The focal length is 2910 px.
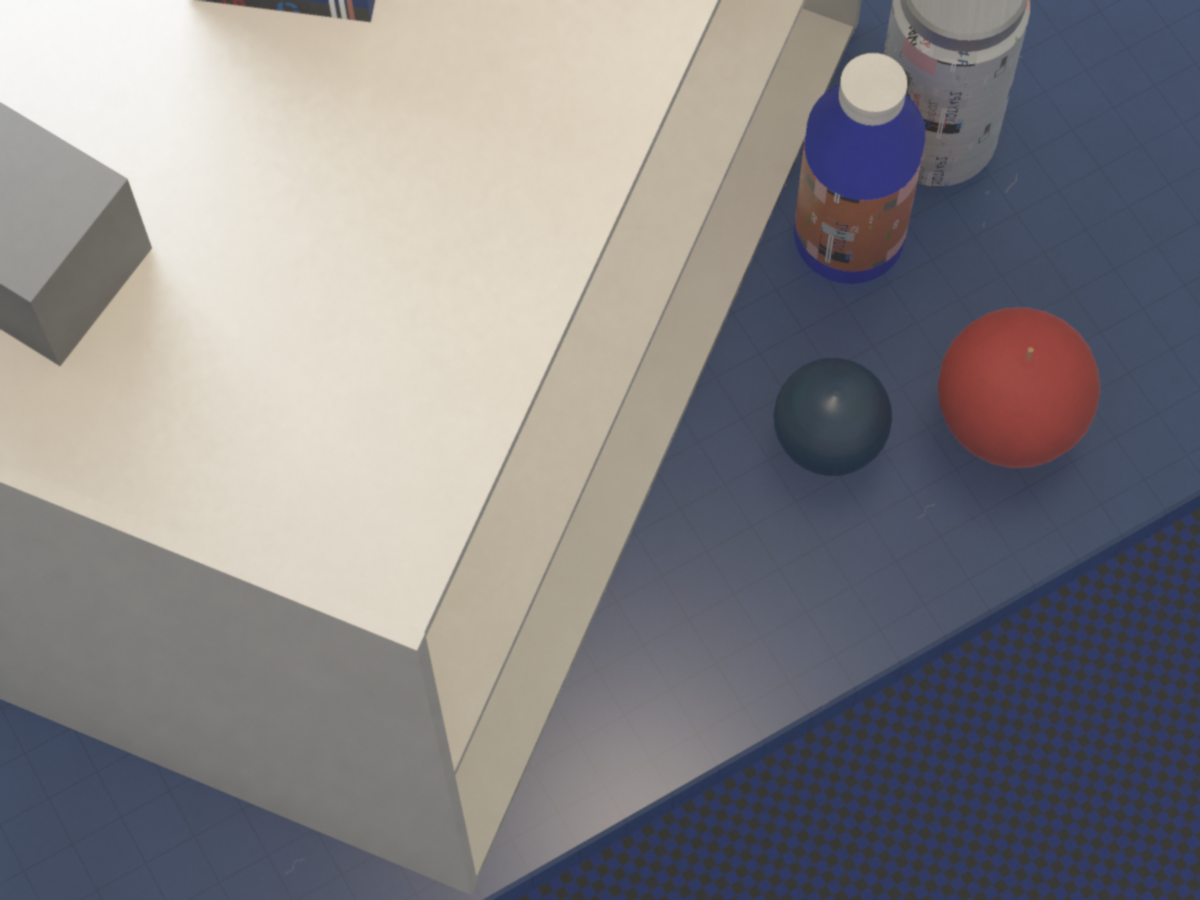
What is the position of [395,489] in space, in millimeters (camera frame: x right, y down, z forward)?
(-71, 14, 1018)

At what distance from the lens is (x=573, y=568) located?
54.87 inches

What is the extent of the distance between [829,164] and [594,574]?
0.736ft

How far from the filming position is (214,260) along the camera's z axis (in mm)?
1051

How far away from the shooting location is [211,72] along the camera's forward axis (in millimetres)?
1079

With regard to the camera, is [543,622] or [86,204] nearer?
[86,204]

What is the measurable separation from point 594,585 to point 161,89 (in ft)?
1.324

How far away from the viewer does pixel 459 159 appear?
1.065 m

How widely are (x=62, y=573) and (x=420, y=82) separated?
0.230 m

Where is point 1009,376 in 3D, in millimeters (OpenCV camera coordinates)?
(191, -34, 1360)

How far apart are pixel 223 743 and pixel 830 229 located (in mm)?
387

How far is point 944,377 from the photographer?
4.545 ft

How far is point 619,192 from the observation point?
1.060 m

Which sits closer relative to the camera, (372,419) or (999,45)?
(372,419)

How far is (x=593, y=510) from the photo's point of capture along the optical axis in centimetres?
140.5

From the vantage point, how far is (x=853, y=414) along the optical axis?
1371 mm

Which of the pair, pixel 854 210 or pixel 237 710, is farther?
pixel 854 210

